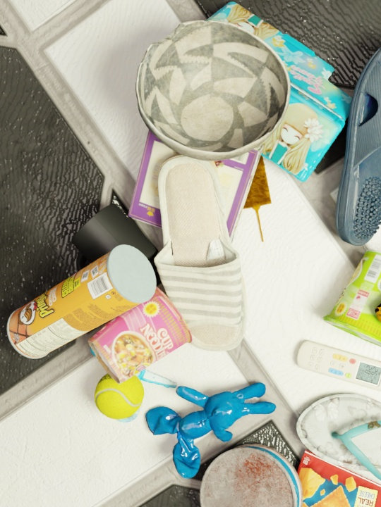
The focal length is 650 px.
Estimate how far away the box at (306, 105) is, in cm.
83.4
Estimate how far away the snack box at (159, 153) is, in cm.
84.8
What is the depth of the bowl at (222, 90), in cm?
76.7
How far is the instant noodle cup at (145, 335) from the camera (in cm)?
84.0
